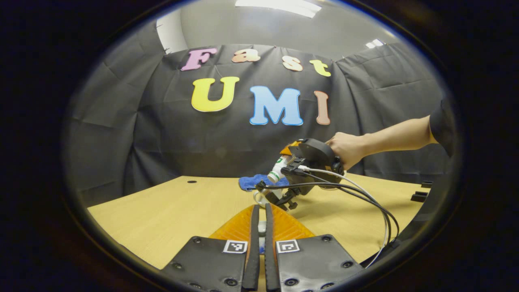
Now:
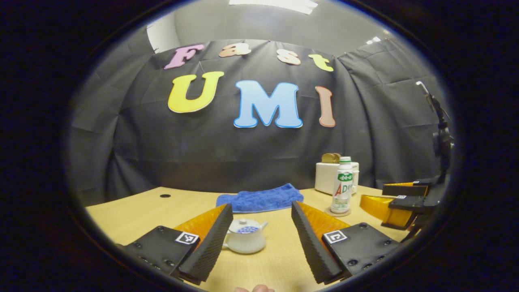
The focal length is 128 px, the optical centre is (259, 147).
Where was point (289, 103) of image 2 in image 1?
[292, 105]
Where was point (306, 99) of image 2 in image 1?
[306, 102]
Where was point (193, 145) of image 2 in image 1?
[216, 138]
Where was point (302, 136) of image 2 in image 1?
[303, 132]
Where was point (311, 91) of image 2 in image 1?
[310, 95]
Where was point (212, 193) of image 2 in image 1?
[231, 177]
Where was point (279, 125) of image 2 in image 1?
[284, 123]
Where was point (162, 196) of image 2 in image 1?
[189, 182]
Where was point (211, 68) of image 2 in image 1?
[227, 72]
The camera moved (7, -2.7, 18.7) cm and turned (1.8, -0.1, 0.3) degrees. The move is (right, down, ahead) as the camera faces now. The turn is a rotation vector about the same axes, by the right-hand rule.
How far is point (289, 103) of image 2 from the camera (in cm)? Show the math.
In image 1: (292, 105)
Lens distortion: too large to triangulate
Depth ~ 69.9 cm
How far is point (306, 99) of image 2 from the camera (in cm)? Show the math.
In image 1: (306, 102)
Lens distortion: too large to triangulate
Depth ~ 72.4 cm
